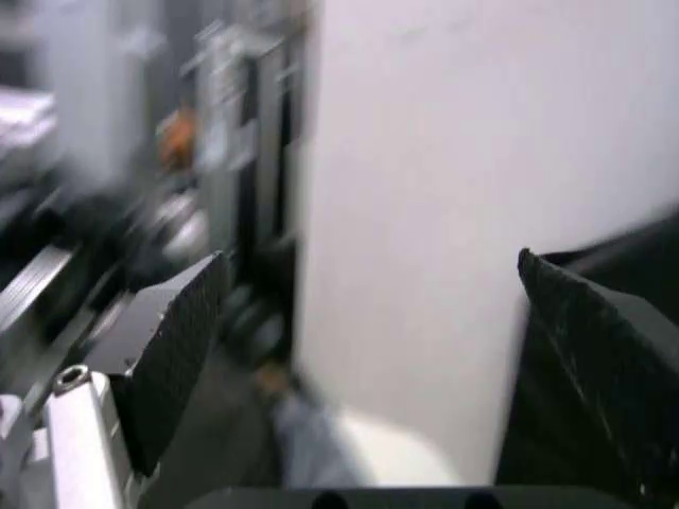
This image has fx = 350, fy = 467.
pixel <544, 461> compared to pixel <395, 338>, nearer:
Pixel <544, 461>
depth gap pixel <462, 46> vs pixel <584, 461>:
0.127m
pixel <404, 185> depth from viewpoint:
0.574m
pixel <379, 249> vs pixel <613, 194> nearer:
Pixel <613, 194>
